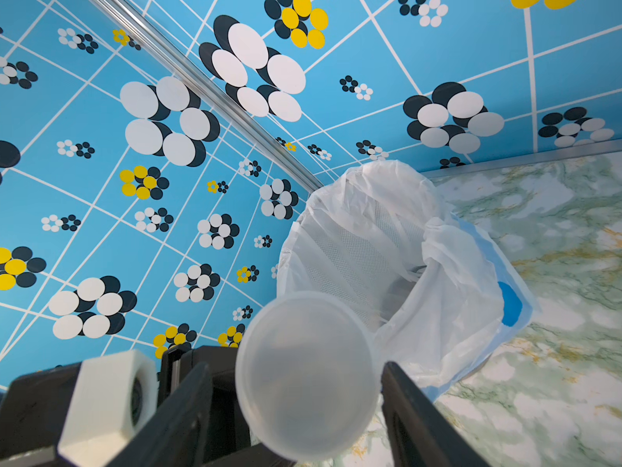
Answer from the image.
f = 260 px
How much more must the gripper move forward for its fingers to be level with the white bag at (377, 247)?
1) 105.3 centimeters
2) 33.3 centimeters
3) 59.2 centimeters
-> 2
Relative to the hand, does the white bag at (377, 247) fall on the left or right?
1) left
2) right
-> 2
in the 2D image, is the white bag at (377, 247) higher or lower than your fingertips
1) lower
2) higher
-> 2
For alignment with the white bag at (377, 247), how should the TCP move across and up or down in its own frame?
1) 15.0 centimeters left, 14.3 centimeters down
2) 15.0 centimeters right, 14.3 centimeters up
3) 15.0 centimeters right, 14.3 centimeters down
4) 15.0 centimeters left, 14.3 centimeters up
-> 3
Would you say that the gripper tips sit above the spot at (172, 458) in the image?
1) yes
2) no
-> 1
